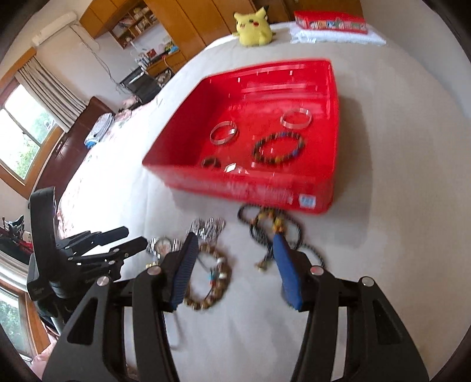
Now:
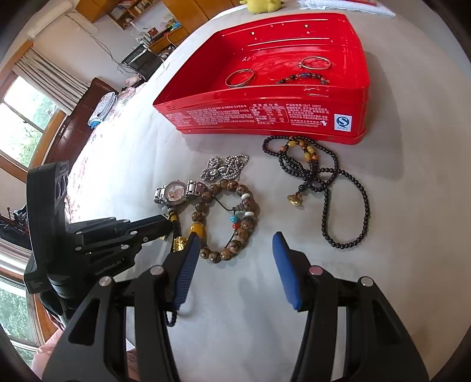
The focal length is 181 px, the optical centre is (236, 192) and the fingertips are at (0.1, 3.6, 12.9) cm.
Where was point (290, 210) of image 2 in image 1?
[256, 274]
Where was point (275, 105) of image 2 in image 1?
[247, 184]
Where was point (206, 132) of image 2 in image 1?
[190, 191]
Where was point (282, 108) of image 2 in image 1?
[253, 187]
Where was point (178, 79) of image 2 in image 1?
[167, 132]
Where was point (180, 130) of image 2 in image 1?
[168, 185]
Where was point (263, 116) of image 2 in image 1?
[237, 190]
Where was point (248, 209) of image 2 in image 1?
[222, 271]
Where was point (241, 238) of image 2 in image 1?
[216, 295]
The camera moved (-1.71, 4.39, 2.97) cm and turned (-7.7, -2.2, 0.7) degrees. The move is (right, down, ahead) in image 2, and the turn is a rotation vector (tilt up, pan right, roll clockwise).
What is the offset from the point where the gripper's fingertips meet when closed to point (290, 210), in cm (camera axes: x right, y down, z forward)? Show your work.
Match in image 1: (256, 274)
Lens distortion: too large to triangulate
Estimated depth ≈ 14.7 cm
Right of the camera ≈ 4.6 cm
Down from the camera ≈ 1.5 cm
Offset = (right, down, depth) − fingertips = (4.6, 1.5, 14.7) − (0.1, 3.6, 12.9) = (4.5, -2.1, 1.8) cm
Between the fingers? no
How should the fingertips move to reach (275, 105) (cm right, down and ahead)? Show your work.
Match in image 1: (247, 184)
Lens distortion: too large to triangulate
Estimated depth ≈ 13.8 cm
Right of the camera ≈ 3.4 cm
Down from the camera ≈ -7.5 cm
Offset = (right, down, depth) − fingertips = (3.4, -7.5, 13.8) − (0.1, 3.6, 12.9) = (3.3, -11.1, 0.9) cm
Between the fingers? no
